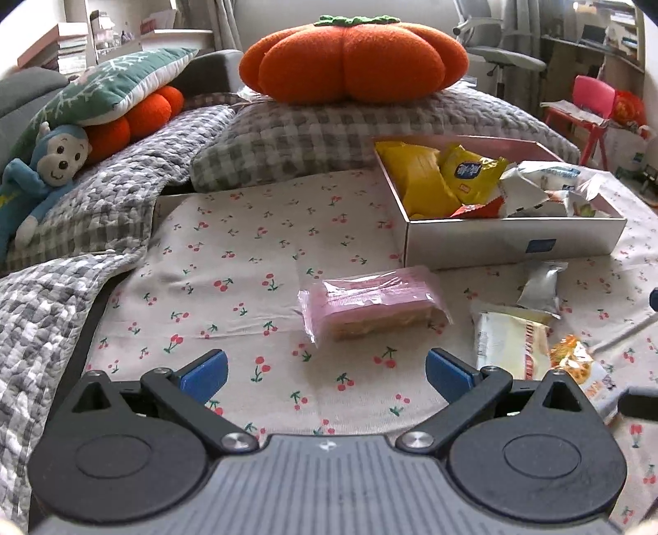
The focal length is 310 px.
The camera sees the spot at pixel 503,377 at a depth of 9 cm.
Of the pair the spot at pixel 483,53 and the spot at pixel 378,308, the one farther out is the spot at pixel 483,53.
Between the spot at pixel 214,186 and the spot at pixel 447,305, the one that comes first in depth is the spot at pixel 447,305.
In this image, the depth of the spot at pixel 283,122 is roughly 36 cm.
